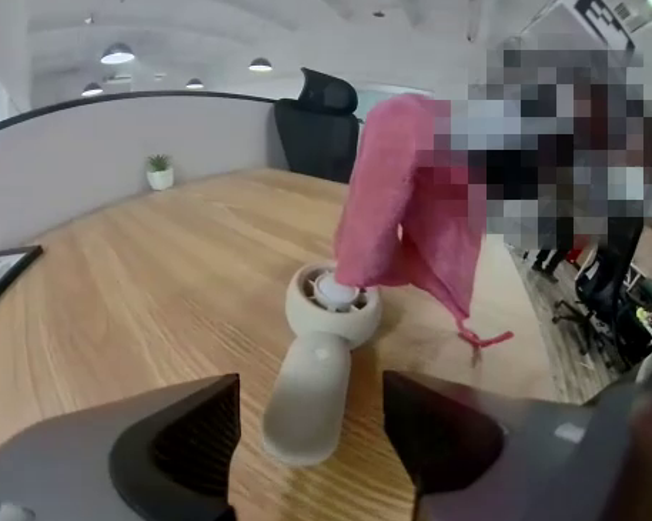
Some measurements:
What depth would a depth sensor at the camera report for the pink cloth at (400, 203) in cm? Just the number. 11.2
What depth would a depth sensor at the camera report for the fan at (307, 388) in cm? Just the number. 9.7
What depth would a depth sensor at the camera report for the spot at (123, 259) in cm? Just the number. 21.1
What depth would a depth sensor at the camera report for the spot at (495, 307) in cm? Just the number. 22.5
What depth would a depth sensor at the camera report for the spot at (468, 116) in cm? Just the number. 9.1
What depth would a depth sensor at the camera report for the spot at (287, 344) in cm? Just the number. 15.5
